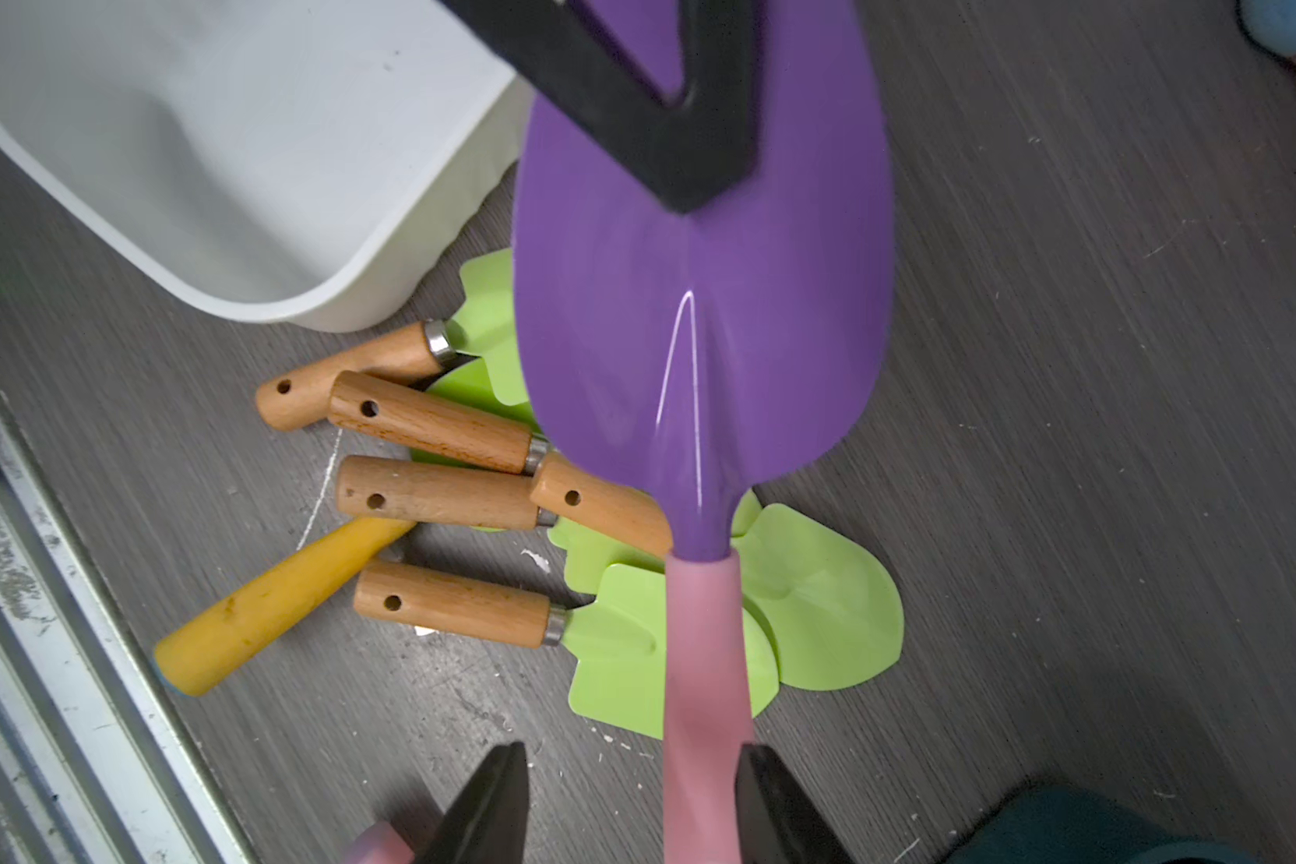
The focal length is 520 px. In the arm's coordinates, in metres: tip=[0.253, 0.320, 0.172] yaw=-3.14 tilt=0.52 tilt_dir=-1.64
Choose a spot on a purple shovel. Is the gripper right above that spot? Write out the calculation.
Purple shovel: pixel (698, 325)
Where the gripper would land: (631, 610)
Error right in the image ≈ 0.010 m
Error up in the image ≈ 0.077 m
Image right, in the arm's axes = (cos(yaw), sin(yaw)) = (cos(-3.14), sin(-3.14)) = (-1.000, -0.002)
Image up, in the arm's axes = (-sin(yaw), cos(yaw)) = (0.002, -1.000)
Move = error right × image right + error up × image up = 0.010 × (-1.000, -0.002) + 0.077 × (0.002, -1.000) = (-0.010, -0.077) m
New position = tip + move = (0.253, 0.320) + (-0.010, -0.077) = (0.243, 0.243) m
Length of the move = √((-0.010)² + (-0.077)²) = 0.078 m
Lined up (within 0.02 m)? 0.078 ≥ 0.02, so no
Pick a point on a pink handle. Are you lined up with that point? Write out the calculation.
Pink handle: pixel (702, 730)
Where the gripper would land: (631, 610)
Error right in the image ≈ 0.013 m
Error up in the image ≈ 0.001 m
Image right, in the arm's axes = (cos(yaw), sin(yaw)) = (cos(-3.14), sin(-3.14)) = (-1.000, -0.002)
Image up, in the arm's axes = (-sin(yaw), cos(yaw)) = (0.002, -1.000)
Move = error right × image right + error up × image up = 0.013 × (-1.000, -0.002) + 0.001 × (0.002, -1.000) = (-0.013, -0.001) m
New position = tip + move = (0.253, 0.320) + (-0.013, -0.001) = (0.240, 0.319) m
Length of the move = √((-0.013)² + (-0.001)²) = 0.013 m
Lined up (within 0.02 m)? 0.013 < 0.02, so yes
